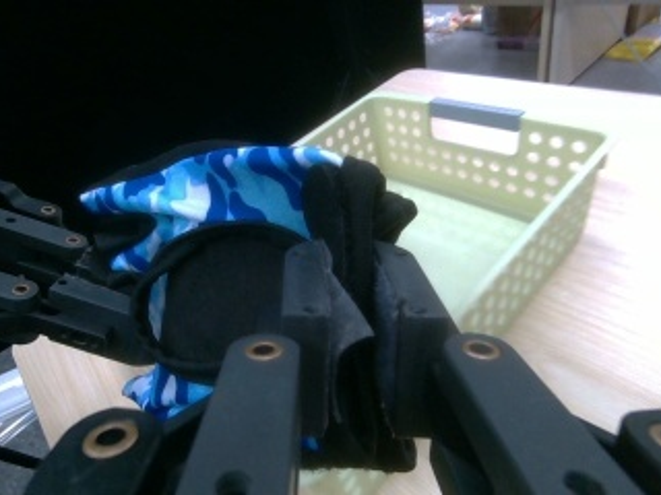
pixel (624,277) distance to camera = 0.309 metres
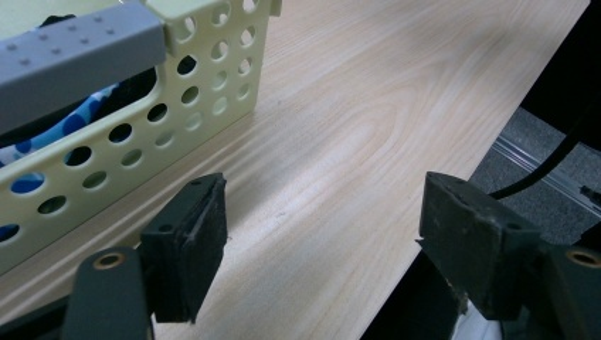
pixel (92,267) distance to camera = 0.062 metres
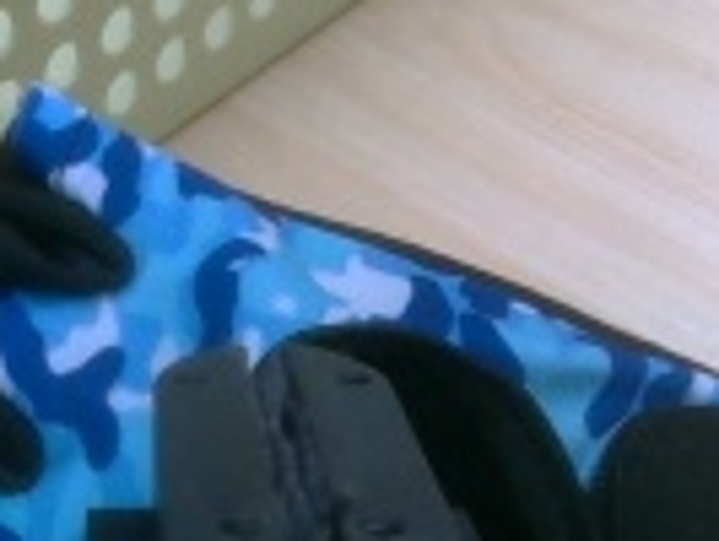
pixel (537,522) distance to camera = 0.102 metres
